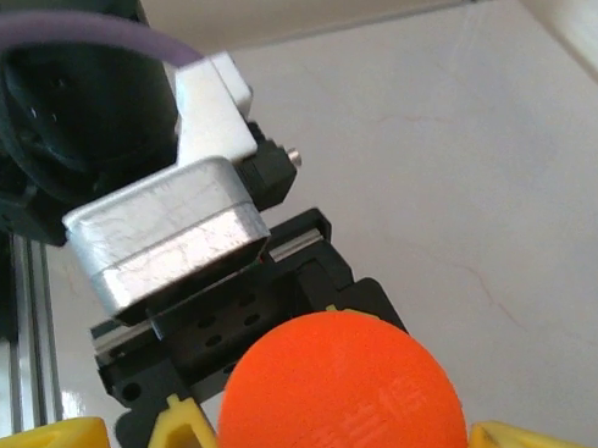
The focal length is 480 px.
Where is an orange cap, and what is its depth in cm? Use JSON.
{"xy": [343, 429], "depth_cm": 8.9}
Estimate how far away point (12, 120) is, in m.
0.170
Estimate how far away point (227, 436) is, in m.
0.088
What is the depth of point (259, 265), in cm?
17.3
